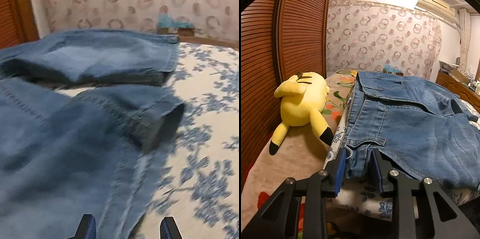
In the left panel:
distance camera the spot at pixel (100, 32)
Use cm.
46.0 centimeters from the camera.
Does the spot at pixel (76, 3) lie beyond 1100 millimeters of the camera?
Yes
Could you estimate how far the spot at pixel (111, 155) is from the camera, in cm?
I'd say 18.2 centimeters.
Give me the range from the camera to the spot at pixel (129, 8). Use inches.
It's about 77.2 inches away.
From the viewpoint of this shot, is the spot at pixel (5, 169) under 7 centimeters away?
No
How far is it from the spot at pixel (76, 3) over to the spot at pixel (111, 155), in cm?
I get 225.0 centimeters.
